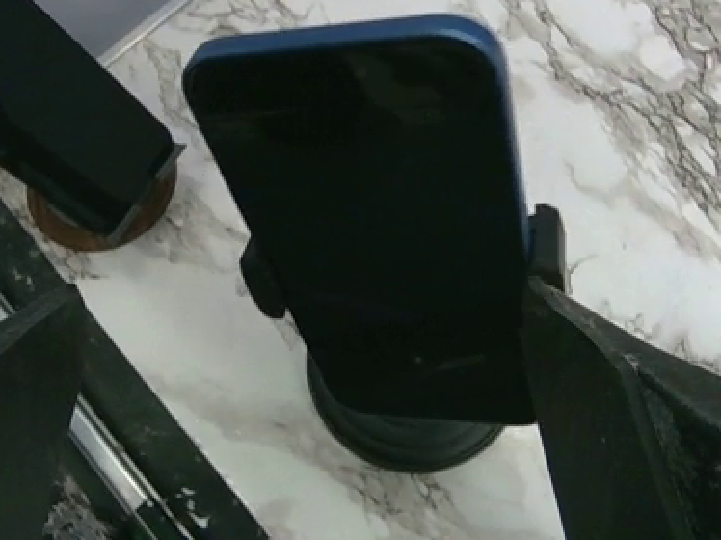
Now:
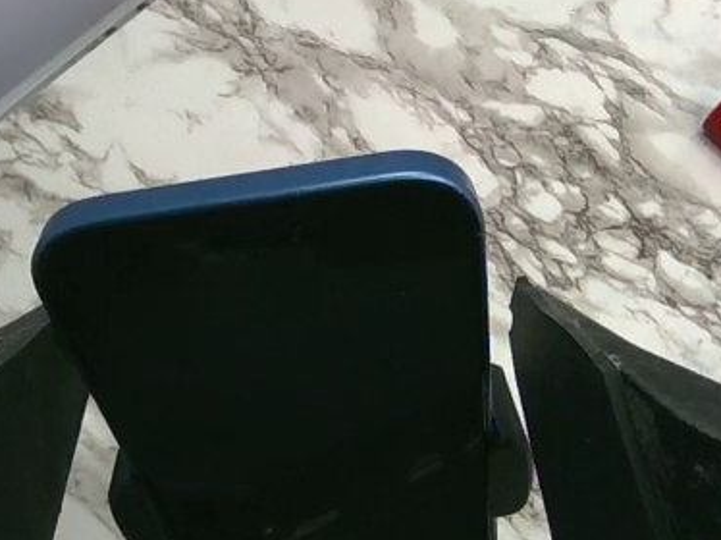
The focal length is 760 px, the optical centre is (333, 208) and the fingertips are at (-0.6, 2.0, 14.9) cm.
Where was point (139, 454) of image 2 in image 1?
[263, 242]
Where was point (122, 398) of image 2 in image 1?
[251, 202]
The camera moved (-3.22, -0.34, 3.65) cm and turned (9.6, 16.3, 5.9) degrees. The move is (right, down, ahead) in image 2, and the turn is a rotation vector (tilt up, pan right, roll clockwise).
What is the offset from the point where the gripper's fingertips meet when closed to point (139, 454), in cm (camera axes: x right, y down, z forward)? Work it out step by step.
Same point in image 1: (263, 242)
Lens distortion: small
Without the rotation = (263, 242) rotated by (-9.6, -16.3, -5.9) degrees = (39, 399)
Shift in x = 39 - 139 = -100 px
Pixels from centre = 39 - 333 = -294 px
Depth = (focal length × move right - pixels from centre × move ahead) / shift = (760 × (-3.22) - (-294) × 3.65) / (-100) = (-2447.2 - (-1073.1)) / (-100) = -1374.1 / (-100) = 13.7 cm
Right of the camera = (x - centre x) × depth / focal length = (139 - 333) × 13.7 / 760 = -3.5 cm
Down from the camera = (y - centre y) × depth / focal length = (454 - 208) × 13.7 / 760 = 4.4 cm
Offset = (right, down, depth) - fingertips = (-3.5, 4.4, 13.7) - (-0.6, 2.0, 14.9) = (-2.9, 2.4, -1.2) cm
Between the fingers? maybe
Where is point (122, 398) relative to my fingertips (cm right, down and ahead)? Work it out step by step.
Same point in image 1: (251, 202)
Lens distortion: small
Without the rotation = (251, 202) rotated by (-9.6, -16.3, -5.9) degrees = (23, 357)
Shift in x = 23 - 122 = -99 px
Pixels from centre = 23 - 333 = -310 px
Depth = (focal length × move right - pixels from centre × move ahead) / shift = (760 × (-3.22) - (-310) × 3.65) / (-99) = (-2447.2 - (-1131.5)) / (-99) = -1315.7 / (-99) = 13.3 cm
Right of the camera = (x - centre x) × depth / focal length = (122 - 333) × 13.3 / 760 = -3.7 cm
Down from the camera = (y - centre y) × depth / focal length = (398 - 208) × 13.3 / 760 = 3.3 cm
Offset = (right, down, depth) - fingertips = (-3.7, 3.3, 13.3) - (-0.6, 2.0, 14.9) = (-3.1, 1.3, -1.6) cm
Between the fingers? maybe
